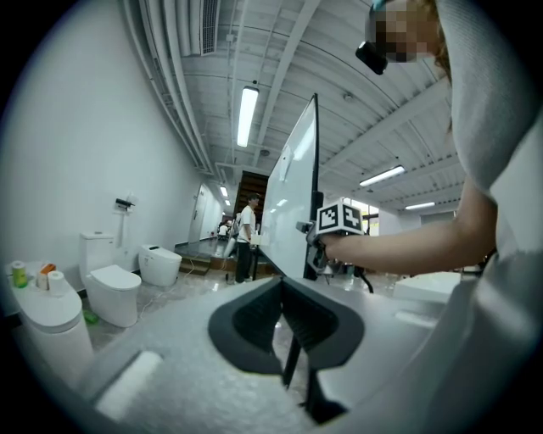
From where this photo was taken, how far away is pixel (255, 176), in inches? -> 147.5 inches.
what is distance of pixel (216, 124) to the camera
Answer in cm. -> 194.9 centimetres.
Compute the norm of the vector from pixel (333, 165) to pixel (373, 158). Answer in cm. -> 90.9 centimetres.
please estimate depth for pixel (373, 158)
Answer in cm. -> 223.3 centimetres.
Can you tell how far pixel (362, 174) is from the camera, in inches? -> 114.8 inches.
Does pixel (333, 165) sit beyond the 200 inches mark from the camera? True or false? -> False.
